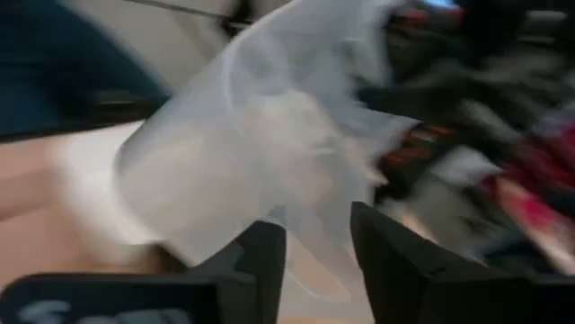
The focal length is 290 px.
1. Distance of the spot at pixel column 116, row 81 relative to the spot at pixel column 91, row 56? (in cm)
They're about 7.4 cm apart.
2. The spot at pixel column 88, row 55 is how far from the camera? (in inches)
It's roughly 26.2 in from the lens.
